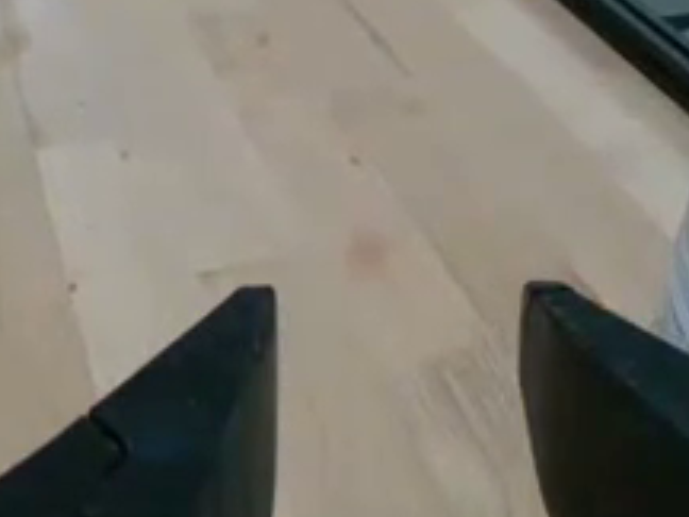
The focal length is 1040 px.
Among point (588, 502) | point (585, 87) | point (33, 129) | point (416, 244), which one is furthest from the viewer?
point (585, 87)

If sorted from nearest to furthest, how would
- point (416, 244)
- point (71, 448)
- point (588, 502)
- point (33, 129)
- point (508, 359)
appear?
point (71, 448)
point (588, 502)
point (508, 359)
point (416, 244)
point (33, 129)

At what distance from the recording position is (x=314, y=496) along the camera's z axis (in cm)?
32.9

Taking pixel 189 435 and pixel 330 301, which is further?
pixel 330 301

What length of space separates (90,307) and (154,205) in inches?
2.40

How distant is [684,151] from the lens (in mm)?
469

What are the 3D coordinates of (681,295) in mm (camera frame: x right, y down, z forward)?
(90, 9, 284)

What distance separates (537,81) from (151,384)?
1.476 ft

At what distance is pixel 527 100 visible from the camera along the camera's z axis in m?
0.492

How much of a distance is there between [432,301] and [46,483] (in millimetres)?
329

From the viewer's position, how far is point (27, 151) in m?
0.439

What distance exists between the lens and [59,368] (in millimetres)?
352

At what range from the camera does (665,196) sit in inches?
17.49

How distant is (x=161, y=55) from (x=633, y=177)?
232mm

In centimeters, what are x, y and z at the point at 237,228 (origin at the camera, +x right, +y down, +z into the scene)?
(-4.3, -1.3, 41.1)

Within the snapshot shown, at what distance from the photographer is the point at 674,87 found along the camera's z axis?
496 millimetres

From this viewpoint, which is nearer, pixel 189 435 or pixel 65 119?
pixel 189 435

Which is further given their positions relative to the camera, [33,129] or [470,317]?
[33,129]

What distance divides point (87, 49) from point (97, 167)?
0.323 feet

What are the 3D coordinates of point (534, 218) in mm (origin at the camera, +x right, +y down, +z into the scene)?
(78, -17, 428)

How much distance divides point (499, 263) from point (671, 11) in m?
2.055

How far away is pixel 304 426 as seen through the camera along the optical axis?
1.132 ft

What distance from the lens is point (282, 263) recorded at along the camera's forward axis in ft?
1.303
